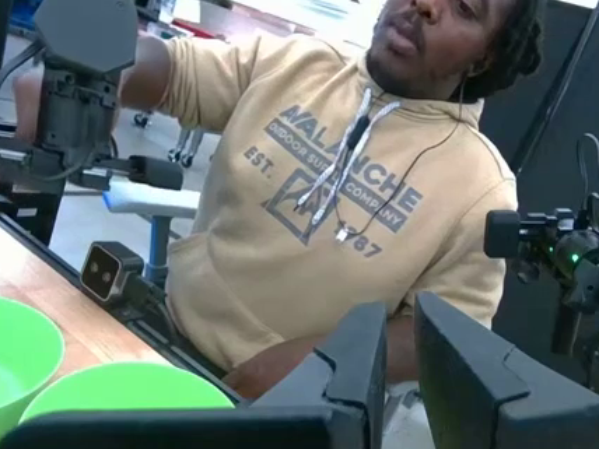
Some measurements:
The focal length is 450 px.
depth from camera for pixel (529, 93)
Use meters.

About 1.41 meters.

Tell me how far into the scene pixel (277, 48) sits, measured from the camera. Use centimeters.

About 57 centimeters.

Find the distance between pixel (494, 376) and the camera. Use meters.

About 0.06 meters.

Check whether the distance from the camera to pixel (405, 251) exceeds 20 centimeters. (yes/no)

Yes.

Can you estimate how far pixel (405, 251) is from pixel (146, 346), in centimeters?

About 26 centimeters.

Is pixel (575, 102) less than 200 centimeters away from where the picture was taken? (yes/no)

Yes.

